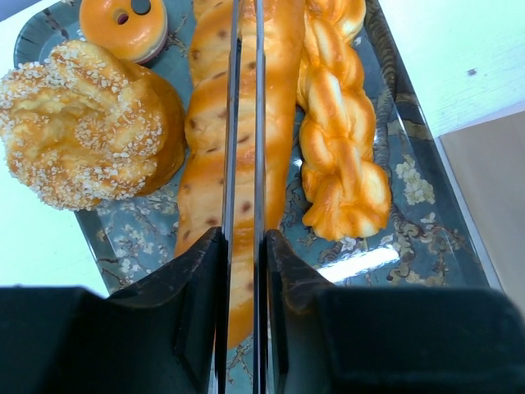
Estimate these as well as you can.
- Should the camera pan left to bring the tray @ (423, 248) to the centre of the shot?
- no
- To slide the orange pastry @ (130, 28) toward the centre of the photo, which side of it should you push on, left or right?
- left
